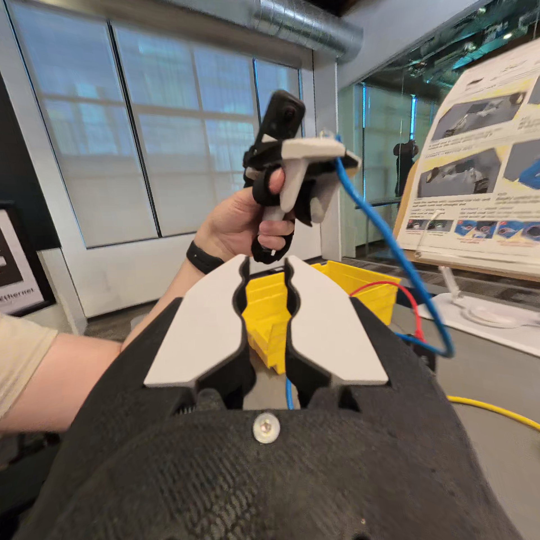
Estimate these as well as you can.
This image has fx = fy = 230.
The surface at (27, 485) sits 35.1 centimetres from the camera.
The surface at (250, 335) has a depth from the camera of 41.0 centimetres.
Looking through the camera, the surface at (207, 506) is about 4.0 centimetres away.
